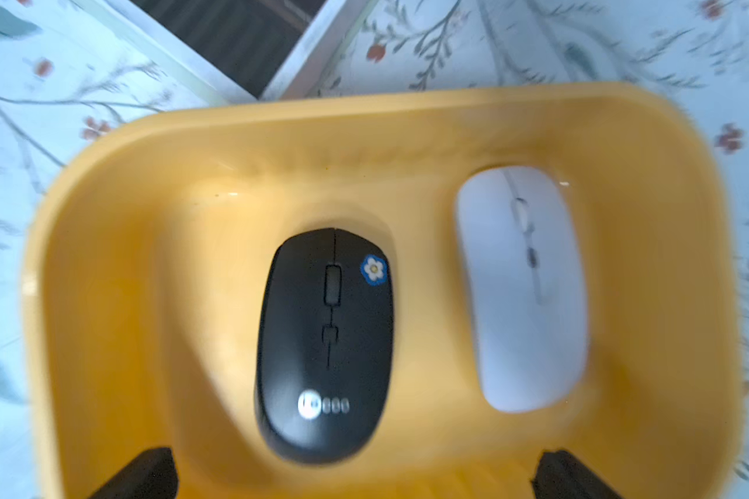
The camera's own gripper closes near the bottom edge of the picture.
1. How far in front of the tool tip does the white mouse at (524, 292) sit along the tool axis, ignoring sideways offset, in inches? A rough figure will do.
That'd be 4 inches.
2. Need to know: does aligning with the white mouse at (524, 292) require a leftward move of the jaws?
Nope
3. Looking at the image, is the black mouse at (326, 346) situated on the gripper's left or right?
Left.
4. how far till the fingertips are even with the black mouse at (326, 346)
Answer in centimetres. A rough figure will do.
It's 6 centimetres.
